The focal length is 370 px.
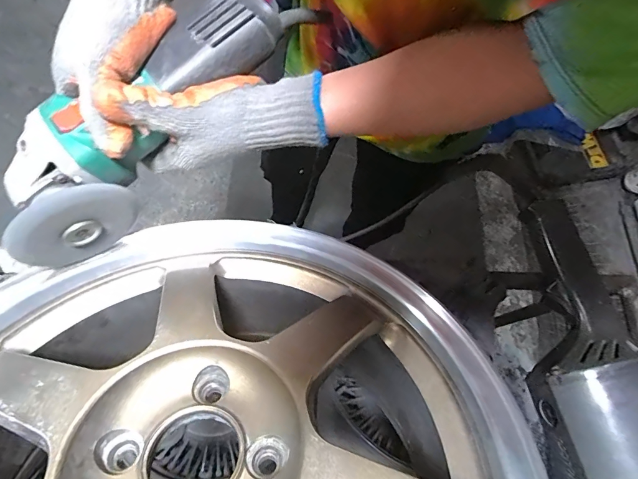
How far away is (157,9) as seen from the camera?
28.8 centimetres

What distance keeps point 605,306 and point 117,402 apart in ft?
1.467

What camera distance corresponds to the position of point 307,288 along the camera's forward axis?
0.371m

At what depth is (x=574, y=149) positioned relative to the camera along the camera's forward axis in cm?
125.0

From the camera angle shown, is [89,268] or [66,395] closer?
[66,395]

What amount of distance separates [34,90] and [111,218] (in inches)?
51.00

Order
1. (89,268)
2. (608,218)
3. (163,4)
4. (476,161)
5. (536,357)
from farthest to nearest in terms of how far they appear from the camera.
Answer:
(608,218), (536,357), (476,161), (89,268), (163,4)

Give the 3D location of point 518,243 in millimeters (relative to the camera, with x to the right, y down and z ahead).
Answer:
(615, 15, 1152)

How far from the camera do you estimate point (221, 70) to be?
0.987ft

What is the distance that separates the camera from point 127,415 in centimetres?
25.0

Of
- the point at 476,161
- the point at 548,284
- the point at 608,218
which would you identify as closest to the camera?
the point at 548,284

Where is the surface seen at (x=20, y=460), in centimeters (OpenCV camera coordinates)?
(-27.6, 20.4, 32.9)

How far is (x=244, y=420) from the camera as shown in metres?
0.257

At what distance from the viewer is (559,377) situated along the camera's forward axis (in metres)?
0.324

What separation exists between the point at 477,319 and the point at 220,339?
0.804 feet

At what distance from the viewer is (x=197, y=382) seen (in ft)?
0.941

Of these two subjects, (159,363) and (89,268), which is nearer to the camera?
(159,363)

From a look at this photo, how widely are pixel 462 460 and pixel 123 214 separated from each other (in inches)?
12.79

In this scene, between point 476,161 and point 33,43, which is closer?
point 476,161

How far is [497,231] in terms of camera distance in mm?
1205

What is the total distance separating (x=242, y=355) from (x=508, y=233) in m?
1.131

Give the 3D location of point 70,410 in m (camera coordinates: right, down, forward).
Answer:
(-0.162, 0.112, 0.233)

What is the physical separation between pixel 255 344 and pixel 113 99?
0.655ft
